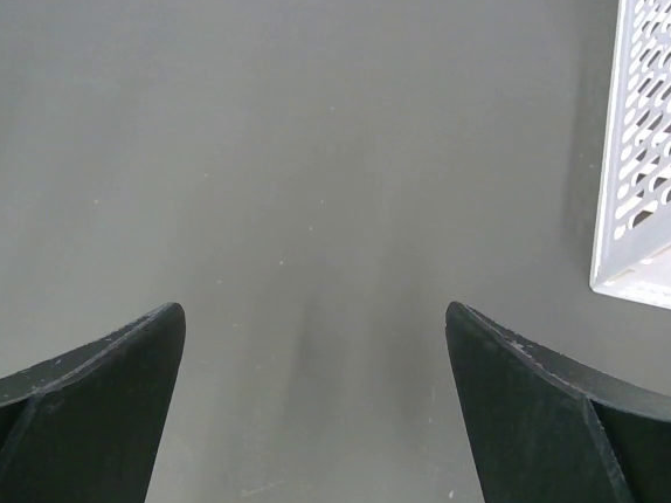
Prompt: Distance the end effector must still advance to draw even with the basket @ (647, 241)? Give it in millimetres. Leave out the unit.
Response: 54

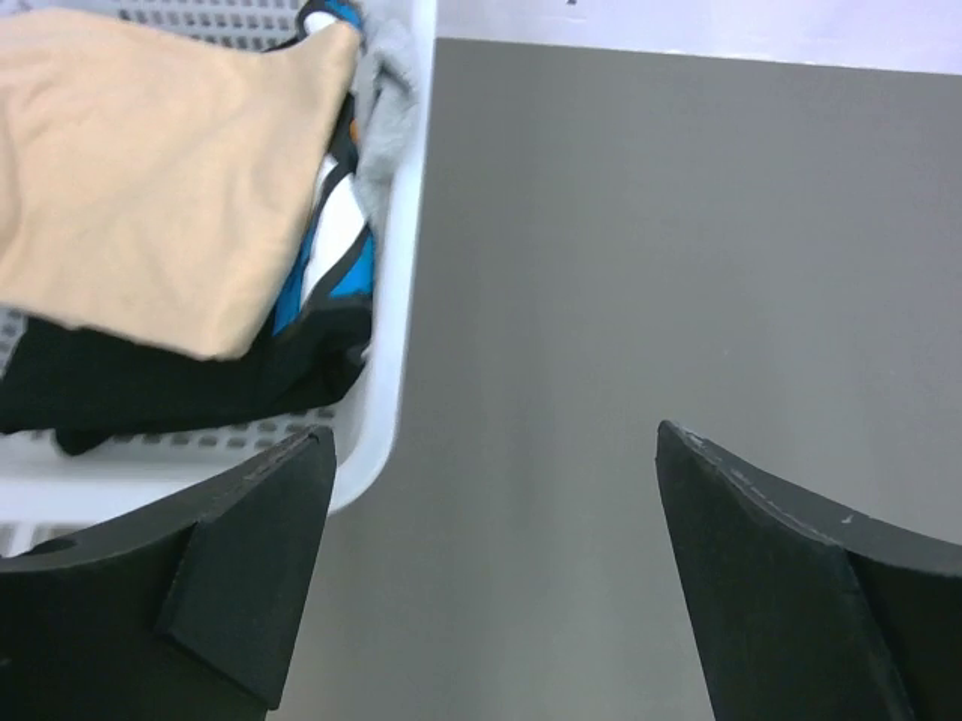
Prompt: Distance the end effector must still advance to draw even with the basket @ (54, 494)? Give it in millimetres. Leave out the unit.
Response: 28

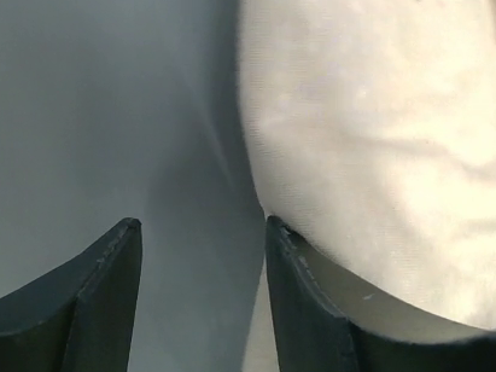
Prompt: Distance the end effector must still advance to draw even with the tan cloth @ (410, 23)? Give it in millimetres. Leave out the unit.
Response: 36

